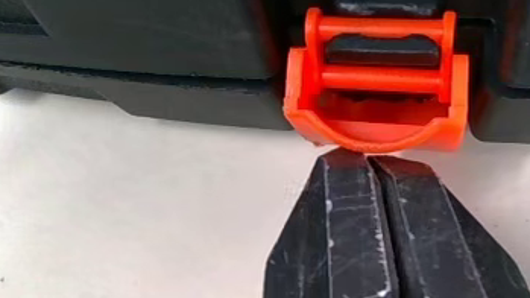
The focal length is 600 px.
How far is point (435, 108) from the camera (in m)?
0.091
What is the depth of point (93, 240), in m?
0.125
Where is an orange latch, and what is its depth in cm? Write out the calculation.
Pixel: (360, 108)
Edges: (288, 80), (467, 84)
Size in pixels = √((467 − 288)² + (84 − 80)²) = 179 px
Real size ≈ 2.6 cm
Distance from the camera = focal length × real size ÷ size in pixels = 600 × 2.6 ÷ 179 = 8.7 cm
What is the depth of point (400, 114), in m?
0.093
